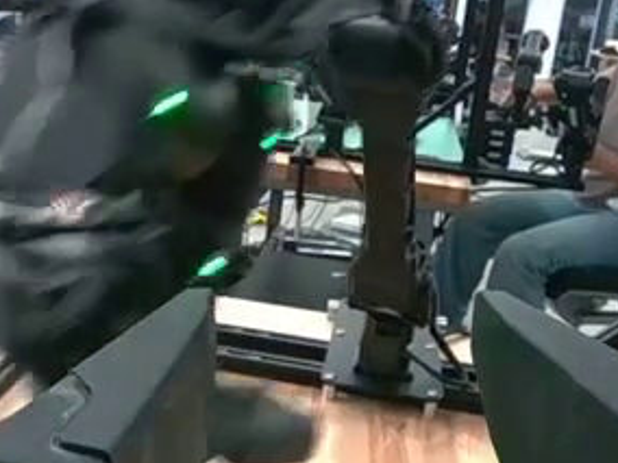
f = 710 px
Measured from the camera, the surface at (347,368) is 74.6 cm away.
The surface at (540,457) and the surface at (314,318) sit about 79.3 cm from each other.
The straight-line distance between the surface at (347,368) and the surface at (172,433) is 68.1 cm.
The real-world distance between the surface at (608,331) and the surface at (547,427) is approximately 68.2 cm.
The distance between the camera and the surface at (547,427) comes out to 8.3 cm.
The camera is separated from the surface at (412,411) by 72.1 cm.
